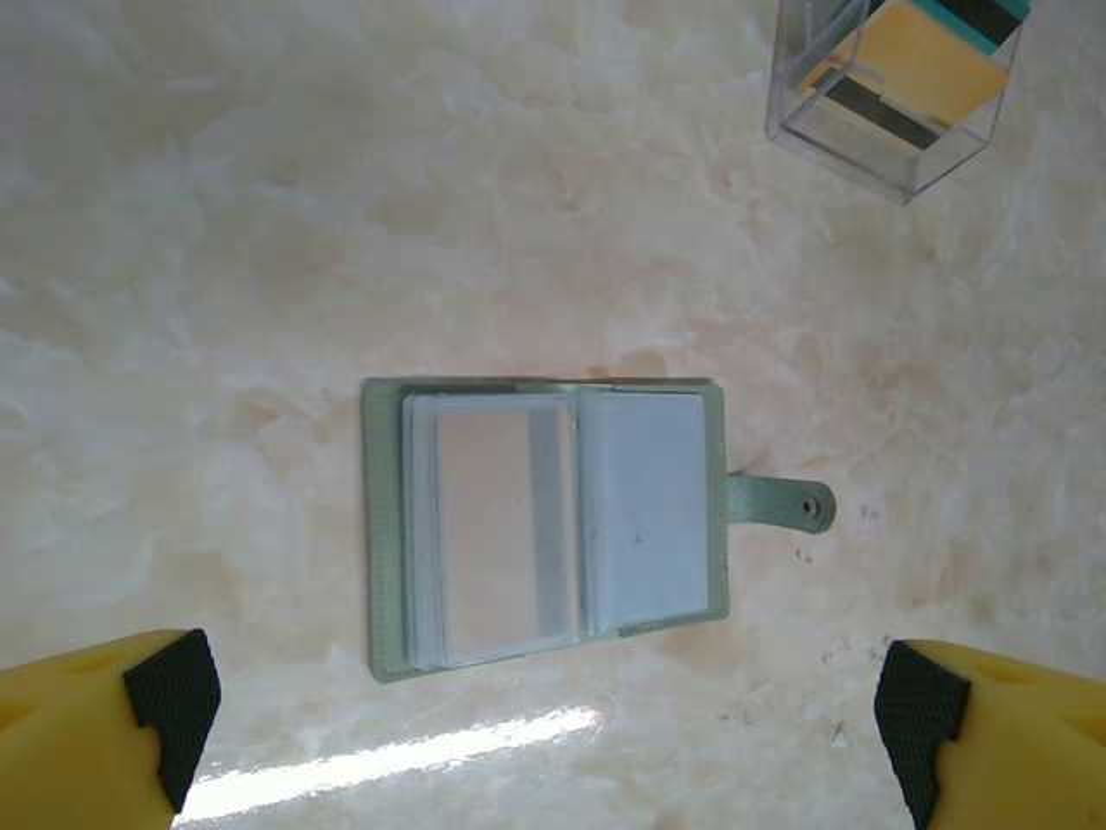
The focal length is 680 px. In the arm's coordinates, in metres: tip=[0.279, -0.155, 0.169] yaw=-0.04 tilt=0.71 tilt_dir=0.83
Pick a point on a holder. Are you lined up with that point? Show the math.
Holder: at (543, 528)
Spot straight below the gripper: (323, 545)
Offset right in the picture ≈ 0.079 m
Offset up in the picture ≈ 0.004 m
Picture right, in the arm's axes = (cos(yaw), sin(yaw)) = (cos(-0.04), sin(-0.04)) = (0.999, -0.040)
Picture up, in the arm's axes = (-sin(yaw), cos(yaw)) = (0.040, 0.999)
Move = offset right × picture right + offset up × picture up = 0.079 × (0.999, -0.040) + 0.004 × (0.040, 0.999) = (0.079, 0.001) m
Target = tip + move = (0.279, -0.155) + (0.079, 0.001) = (0.358, -0.154) m
Distance to move = √(0.079² + 0.001²) = 0.079 m
Lined up (within 0.02 m)? 0.079 ≥ 0.02, so no
